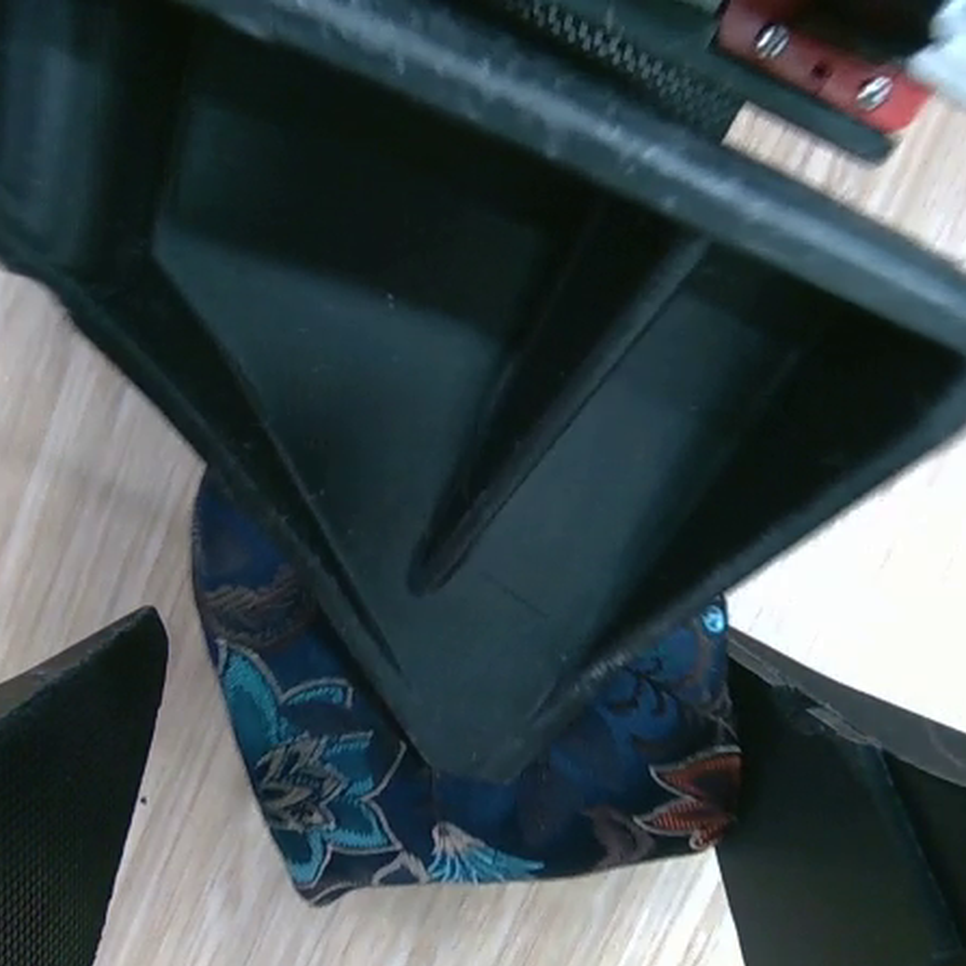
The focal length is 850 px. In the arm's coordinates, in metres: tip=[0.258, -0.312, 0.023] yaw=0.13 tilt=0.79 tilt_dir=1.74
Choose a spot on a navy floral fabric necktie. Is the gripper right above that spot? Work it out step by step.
Navy floral fabric necktie: at (638, 783)
Spot straight below the gripper: (425, 627)
Gap right in the picture ≈ 0.030 m
Gap up in the picture ≈ -0.012 m
Picture right, in the arm's axes = (cos(yaw), sin(yaw)) = (cos(0.13), sin(0.13)) = (0.992, 0.130)
Picture up, in the arm's axes = (-sin(yaw), cos(yaw)) = (-0.130, 0.992)
Move = gap right * picture right + gap up * picture up = 0.030 * (0.992, 0.130) + (-0.012) * (-0.130, 0.992) = (0.031, -0.008) m
New position = tip + move = (0.258, -0.312) + (0.031, -0.008) = (0.289, -0.320) m
Length of the move = sqrt(0.031^2 + (-0.008)^2) = 0.032 m
Lined up (within 0.02 m)? 0.032 >= 0.02, so no
